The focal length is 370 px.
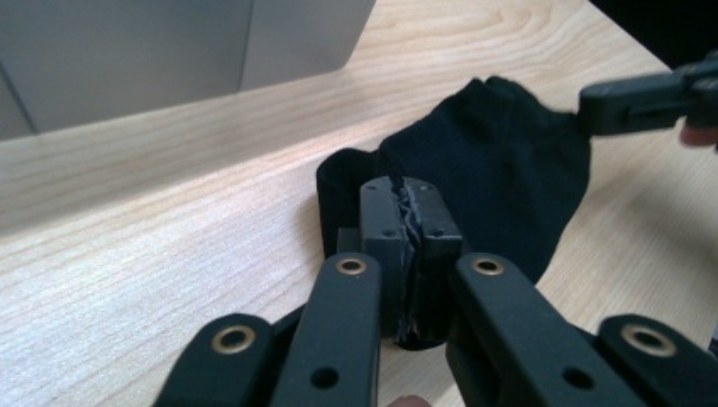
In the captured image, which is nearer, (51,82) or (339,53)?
(51,82)

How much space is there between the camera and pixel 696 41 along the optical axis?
17.43 inches

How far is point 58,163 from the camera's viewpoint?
0.409ft

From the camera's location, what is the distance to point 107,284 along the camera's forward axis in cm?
11.1

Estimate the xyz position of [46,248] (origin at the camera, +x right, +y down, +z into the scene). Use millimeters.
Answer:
(-95, 14, 110)

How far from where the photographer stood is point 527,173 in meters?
0.174

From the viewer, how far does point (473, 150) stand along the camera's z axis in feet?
0.576

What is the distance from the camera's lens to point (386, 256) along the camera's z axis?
0.269 feet

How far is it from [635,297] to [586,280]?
3.1 centimetres

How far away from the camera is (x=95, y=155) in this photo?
130 millimetres

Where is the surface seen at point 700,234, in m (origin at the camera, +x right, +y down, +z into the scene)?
(0.225, 0.021, 0.241)

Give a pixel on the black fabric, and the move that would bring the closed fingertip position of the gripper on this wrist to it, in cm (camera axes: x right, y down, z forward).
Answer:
(500, 160), offset (5.8, -2.8, 6.2)

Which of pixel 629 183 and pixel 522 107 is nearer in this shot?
pixel 522 107

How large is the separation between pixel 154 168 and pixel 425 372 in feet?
0.405

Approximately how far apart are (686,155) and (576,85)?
10.8 cm

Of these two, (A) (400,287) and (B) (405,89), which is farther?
(B) (405,89)

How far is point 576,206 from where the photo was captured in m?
0.187

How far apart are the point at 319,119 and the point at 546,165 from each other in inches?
4.56
